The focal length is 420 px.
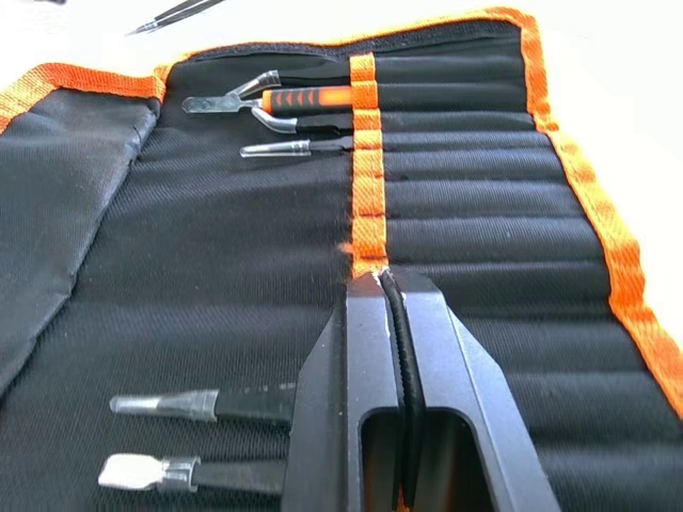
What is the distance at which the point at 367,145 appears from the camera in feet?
0.491

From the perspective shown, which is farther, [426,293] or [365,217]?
[365,217]

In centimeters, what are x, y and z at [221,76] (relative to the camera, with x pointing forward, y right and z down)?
(18.0, -5.2, -7.6)

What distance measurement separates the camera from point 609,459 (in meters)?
0.083

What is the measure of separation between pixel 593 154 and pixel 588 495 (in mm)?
104

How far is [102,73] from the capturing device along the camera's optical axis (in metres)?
0.169

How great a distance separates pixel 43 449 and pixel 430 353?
0.278 ft

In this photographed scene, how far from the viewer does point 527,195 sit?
0.129 meters

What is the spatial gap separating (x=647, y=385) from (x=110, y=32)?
10.68 inches

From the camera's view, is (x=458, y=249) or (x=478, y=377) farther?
(x=458, y=249)

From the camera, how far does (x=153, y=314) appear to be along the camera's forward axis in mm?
109

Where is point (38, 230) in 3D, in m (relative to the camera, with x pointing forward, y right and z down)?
(0.128, -0.093, -0.007)

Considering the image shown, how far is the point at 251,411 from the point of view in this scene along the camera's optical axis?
9.0cm

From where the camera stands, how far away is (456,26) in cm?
18.4

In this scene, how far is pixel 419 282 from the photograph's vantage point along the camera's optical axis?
87 millimetres

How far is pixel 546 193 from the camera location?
129 mm

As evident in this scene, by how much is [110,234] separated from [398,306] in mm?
98

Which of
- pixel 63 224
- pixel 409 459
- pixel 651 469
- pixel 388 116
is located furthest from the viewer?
pixel 388 116

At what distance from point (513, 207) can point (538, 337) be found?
0.138 ft

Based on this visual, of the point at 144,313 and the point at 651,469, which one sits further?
the point at 144,313

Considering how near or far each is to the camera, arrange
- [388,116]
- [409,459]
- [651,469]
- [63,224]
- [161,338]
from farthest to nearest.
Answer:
1. [388,116]
2. [63,224]
3. [161,338]
4. [651,469]
5. [409,459]

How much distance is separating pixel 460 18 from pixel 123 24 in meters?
0.177

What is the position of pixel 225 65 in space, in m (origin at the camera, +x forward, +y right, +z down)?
(0.182, -0.051, -0.082)
